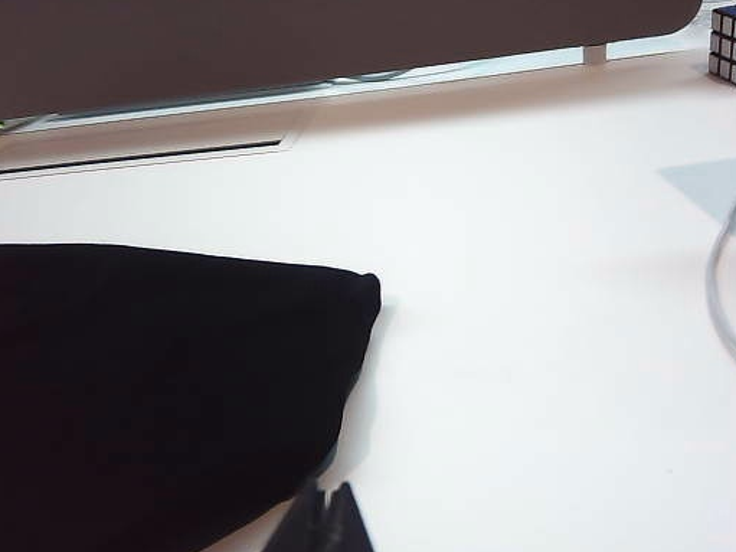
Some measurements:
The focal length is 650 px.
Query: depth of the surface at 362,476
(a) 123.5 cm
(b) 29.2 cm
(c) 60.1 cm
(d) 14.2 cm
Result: b
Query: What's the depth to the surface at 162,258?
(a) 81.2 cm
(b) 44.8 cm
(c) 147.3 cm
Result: b
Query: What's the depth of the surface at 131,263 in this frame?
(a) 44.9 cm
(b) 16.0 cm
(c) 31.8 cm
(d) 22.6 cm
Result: a
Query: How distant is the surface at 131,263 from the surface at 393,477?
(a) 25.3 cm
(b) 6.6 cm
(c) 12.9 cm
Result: a
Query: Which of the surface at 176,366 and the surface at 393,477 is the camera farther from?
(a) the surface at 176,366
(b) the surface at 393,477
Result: a
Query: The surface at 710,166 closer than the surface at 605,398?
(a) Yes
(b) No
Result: b
